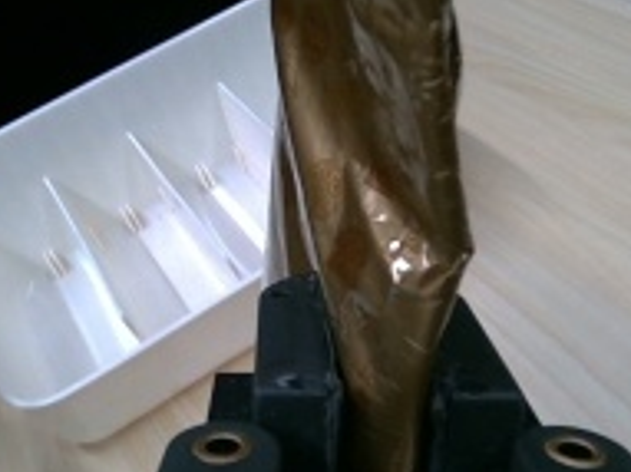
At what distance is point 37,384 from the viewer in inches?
13.20

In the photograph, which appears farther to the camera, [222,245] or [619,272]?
[222,245]

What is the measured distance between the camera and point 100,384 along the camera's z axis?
29.4 cm

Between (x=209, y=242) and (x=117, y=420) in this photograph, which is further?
(x=209, y=242)

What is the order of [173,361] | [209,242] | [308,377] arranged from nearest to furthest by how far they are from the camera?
[308,377]
[173,361]
[209,242]

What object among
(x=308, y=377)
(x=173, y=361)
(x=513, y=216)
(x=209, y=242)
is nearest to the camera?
(x=308, y=377)

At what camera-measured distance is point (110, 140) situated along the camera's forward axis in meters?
0.40

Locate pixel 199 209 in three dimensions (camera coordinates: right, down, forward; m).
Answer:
(-0.069, -0.015, 0.425)

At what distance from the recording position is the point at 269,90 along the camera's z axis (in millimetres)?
429

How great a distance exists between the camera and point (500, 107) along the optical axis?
0.44 meters

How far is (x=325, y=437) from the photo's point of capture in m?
0.07

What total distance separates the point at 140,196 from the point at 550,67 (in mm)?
260

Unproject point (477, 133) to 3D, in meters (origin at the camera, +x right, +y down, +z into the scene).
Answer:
(0.093, -0.059, 0.425)

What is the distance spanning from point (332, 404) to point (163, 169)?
363mm

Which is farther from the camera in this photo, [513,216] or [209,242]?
[209,242]

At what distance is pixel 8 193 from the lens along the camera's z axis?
378 mm

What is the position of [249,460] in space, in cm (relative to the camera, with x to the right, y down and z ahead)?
(-0.6, 2.1, 6.6)

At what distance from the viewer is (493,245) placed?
361 mm

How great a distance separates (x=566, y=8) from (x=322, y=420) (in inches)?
18.88

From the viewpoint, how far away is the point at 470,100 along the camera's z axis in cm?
44.8

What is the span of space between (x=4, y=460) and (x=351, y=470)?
0.997 ft

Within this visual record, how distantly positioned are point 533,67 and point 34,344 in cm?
33.5
